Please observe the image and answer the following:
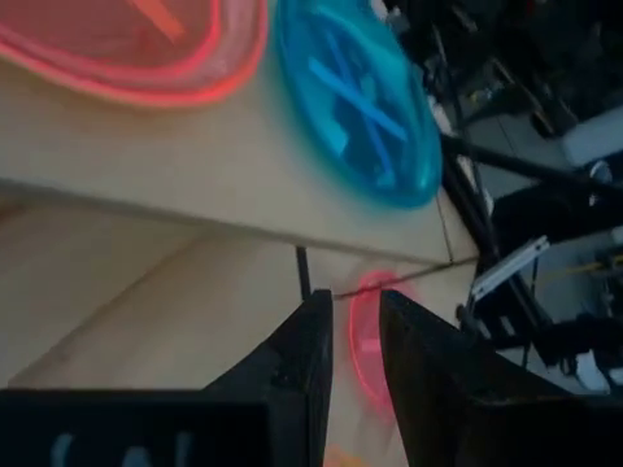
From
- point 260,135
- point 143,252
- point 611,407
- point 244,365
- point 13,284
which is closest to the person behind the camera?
point 611,407

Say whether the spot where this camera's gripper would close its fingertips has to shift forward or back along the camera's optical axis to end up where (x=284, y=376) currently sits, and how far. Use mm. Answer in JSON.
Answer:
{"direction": "back", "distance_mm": 47}

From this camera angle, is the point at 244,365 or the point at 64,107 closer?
the point at 244,365

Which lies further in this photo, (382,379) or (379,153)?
(382,379)

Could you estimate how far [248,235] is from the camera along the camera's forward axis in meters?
0.184

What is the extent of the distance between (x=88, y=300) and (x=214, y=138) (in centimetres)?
15.0

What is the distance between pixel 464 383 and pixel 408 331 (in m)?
0.020

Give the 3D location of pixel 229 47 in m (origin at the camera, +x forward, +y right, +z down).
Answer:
(0.184, -0.036, -0.081)

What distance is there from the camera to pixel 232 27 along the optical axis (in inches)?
7.51

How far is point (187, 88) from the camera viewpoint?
153 millimetres

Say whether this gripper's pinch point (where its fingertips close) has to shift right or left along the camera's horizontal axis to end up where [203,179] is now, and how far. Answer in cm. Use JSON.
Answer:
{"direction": "left", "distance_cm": 5.5}

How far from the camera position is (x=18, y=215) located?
243mm

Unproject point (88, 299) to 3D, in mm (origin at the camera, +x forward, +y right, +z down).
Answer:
(257, -135, 40)

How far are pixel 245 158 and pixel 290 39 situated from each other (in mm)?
83

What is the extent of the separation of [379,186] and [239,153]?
94 mm

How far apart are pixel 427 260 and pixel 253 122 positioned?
15.1 cm

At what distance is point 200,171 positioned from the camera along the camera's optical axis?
163mm

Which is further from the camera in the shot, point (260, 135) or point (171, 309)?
point (171, 309)

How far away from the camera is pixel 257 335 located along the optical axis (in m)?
0.343

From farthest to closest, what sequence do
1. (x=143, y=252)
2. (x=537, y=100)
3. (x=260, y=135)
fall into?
(x=537, y=100)
(x=143, y=252)
(x=260, y=135)

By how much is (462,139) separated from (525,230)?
205 mm

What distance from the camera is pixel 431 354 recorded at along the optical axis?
0.069 metres

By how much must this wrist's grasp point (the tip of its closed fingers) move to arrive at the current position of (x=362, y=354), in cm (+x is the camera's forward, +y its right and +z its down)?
(32.0, 4.0, 10.4)

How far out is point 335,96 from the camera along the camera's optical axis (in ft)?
0.818

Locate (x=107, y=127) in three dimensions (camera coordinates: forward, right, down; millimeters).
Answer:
(141, -68, -35)

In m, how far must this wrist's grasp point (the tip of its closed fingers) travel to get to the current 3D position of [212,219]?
0.078

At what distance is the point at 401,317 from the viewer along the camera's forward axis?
0.085 meters
